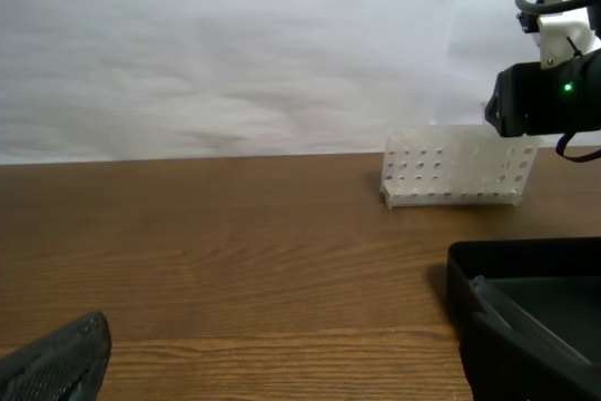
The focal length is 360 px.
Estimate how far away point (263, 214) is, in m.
0.479
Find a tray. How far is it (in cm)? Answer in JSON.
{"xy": [541, 301], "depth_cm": 33.4}
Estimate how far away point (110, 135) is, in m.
0.611
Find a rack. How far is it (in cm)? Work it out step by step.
Pixel: (452, 167)
Opposite edges: (381, 167), (532, 164)
Size in the image = √((532 − 381)² + (167 − 164)²) = 151 px
Real size ≈ 18.7 cm
Distance from the camera = focal length × real size ÷ size in the image = 360 × 18.7 ÷ 151 = 44.6 cm
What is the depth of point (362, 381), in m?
0.272
